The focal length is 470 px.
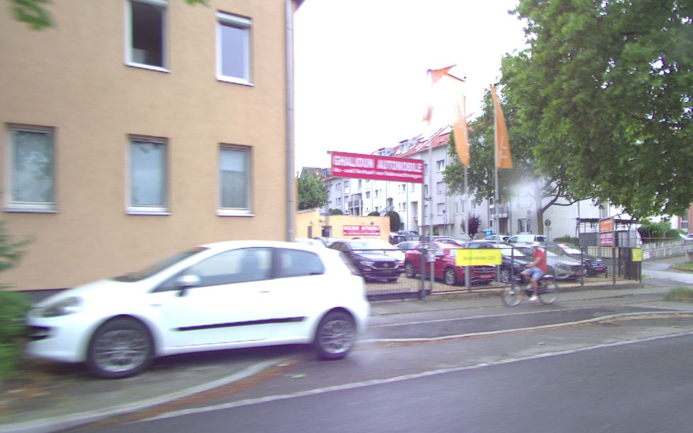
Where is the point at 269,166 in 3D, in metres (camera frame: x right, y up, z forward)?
(-1.87, 1.15, 11.57)

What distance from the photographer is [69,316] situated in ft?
15.8

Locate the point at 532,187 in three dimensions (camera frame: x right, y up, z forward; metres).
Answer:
(15.93, 2.38, 39.24)

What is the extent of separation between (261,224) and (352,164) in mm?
2968

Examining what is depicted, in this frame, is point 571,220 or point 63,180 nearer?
point 63,180

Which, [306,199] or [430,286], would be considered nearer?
[430,286]

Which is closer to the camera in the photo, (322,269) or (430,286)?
(322,269)

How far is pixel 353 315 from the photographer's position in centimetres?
619

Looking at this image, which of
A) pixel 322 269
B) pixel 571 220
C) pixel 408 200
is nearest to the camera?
pixel 322 269

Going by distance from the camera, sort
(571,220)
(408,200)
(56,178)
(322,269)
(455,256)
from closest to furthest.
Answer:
(322,269), (56,178), (455,256), (571,220), (408,200)

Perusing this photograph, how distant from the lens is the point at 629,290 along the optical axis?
51.1ft

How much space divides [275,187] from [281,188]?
0.52 feet

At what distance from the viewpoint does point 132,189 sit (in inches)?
413

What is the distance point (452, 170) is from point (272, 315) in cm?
3707

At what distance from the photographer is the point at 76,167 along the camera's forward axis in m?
9.74

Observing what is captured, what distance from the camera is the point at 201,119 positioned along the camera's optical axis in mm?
10903

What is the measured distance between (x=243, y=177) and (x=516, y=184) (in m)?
35.1

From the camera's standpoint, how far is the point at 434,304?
12145 millimetres

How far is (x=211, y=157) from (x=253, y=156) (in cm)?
98

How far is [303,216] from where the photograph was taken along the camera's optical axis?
33463 mm

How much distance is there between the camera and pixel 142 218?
1025 centimetres

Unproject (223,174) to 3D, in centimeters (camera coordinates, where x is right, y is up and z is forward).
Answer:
(-292, 95, 1141)

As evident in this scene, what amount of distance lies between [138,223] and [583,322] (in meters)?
9.43
